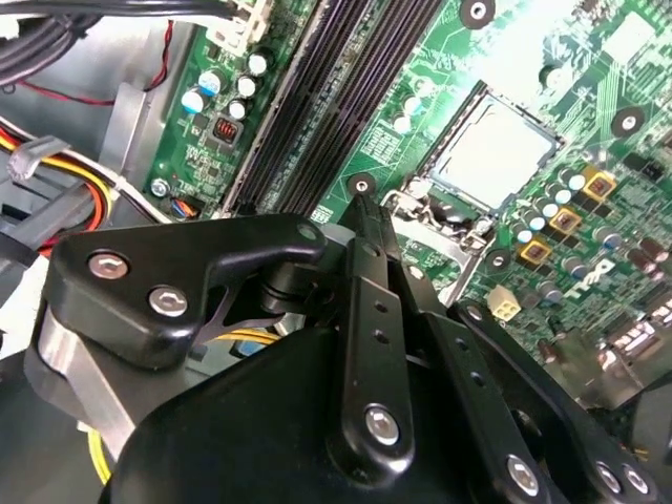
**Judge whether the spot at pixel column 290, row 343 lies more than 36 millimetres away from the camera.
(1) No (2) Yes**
2

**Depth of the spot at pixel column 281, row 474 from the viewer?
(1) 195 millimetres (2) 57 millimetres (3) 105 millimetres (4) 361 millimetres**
2

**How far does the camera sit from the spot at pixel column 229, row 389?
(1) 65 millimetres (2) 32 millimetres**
1

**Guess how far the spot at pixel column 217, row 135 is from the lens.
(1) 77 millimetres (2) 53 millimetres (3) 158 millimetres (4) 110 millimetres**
3

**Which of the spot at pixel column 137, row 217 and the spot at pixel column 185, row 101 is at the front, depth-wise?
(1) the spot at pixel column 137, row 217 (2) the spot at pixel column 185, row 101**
2

